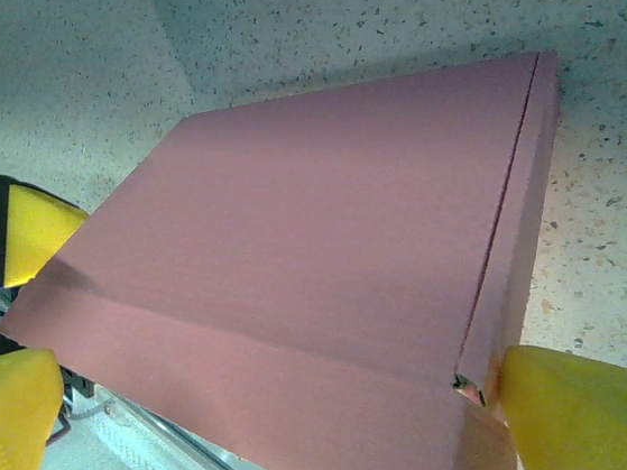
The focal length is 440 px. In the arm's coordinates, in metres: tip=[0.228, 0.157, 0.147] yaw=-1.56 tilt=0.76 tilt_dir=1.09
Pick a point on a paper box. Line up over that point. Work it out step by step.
Paper box: at (287, 285)
Where the gripper would land: (295, 358)
Offset right in the picture ≈ -0.014 m
Offset up in the picture ≈ 0.010 m
Picture right, in the arm's axes = (cos(yaw), sin(yaw)) = (cos(-1.56), sin(-1.56)) = (0.011, -1.000)
Picture up, in the arm's axes = (-sin(yaw), cos(yaw)) = (1.000, 0.011)
Move = offset right · picture right + offset up · picture up = -0.014 · (0.011, -1.000) + 0.010 · (1.000, 0.011) = (0.010, 0.014) m
New position = tip + move = (0.228, 0.157) + (0.010, 0.014) = (0.238, 0.171) m
Distance to move = √(0.010² + 0.014²) = 0.017 m
Lined up before the move (within 0.02 m)? 0.017 < 0.02, so yes
